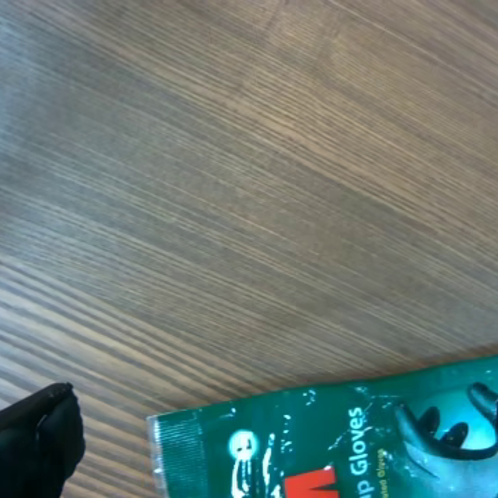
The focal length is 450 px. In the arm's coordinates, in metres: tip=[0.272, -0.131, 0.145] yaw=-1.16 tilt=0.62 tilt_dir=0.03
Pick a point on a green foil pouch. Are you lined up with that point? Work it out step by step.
Green foil pouch: at (389, 436)
Going straight down, the gripper lands at: (220, 341)
Error right in the image ≈ 0.095 m
Error up in the image ≈ -0.053 m
Image right, in the arm's axes = (cos(yaw), sin(yaw)) = (cos(-1.16), sin(-1.16)) = (0.399, -0.917)
Image up, in the arm's axes = (-sin(yaw), cos(yaw)) = (0.917, 0.399)
Move = error right × image right + error up × image up = 0.095 × (0.399, -0.917) + (-0.053) × (0.917, 0.399) = (-0.011, -0.108) m
Target = tip + move = (0.272, -0.131) + (-0.011, -0.108) = (0.261, -0.239) m
Distance to move = √((-0.011)² + (-0.108)²) = 0.109 m
Lined up (within 0.02 m)? 0.109 ≥ 0.02, so no
